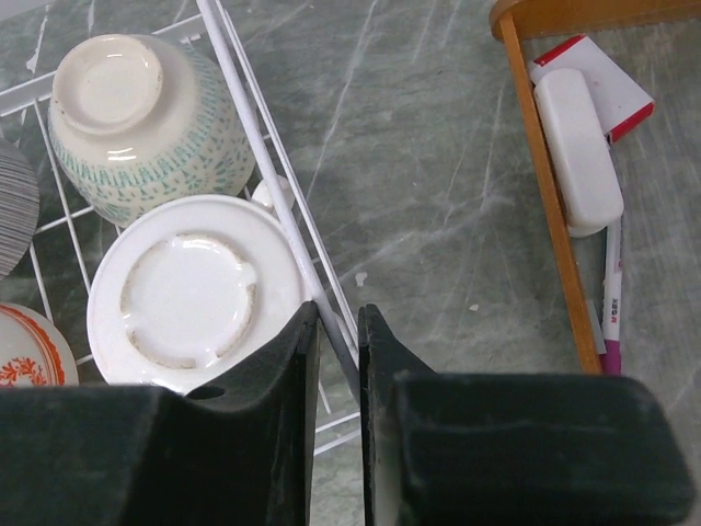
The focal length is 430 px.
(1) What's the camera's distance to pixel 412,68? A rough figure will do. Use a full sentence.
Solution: The depth of pixel 412,68 is 32 cm.
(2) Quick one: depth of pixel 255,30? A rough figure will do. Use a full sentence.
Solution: Measured from the camera, pixel 255,30 is 33 cm away.
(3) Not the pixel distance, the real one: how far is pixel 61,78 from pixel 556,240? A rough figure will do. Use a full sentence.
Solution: The segment joining pixel 61,78 and pixel 556,240 has a length of 28 cm.
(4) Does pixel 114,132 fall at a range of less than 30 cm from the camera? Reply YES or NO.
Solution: YES
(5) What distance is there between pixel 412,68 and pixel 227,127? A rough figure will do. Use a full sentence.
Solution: The distance from pixel 412,68 to pixel 227,127 is 16 cm.
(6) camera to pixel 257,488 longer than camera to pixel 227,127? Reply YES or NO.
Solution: NO
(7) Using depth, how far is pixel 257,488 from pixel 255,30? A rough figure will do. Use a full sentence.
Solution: Pixel 257,488 and pixel 255,30 sit about 35 cm from each other.
